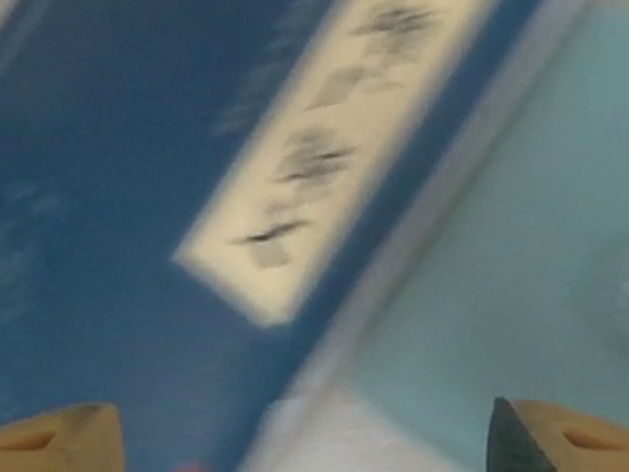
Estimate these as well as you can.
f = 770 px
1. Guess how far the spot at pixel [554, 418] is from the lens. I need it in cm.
It's 8.8 centimetres away.
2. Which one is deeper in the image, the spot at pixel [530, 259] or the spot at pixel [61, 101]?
The spot at pixel [61, 101] lies farther out.
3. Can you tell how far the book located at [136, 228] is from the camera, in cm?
Estimated at 19.2 centimetres.
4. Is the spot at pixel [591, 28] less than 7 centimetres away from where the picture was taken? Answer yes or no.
no
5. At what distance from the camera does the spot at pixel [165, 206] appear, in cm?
The camera is 19.0 centimetres from the spot at pixel [165, 206].
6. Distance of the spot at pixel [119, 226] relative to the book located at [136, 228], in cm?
Best guess: 0.5 centimetres.
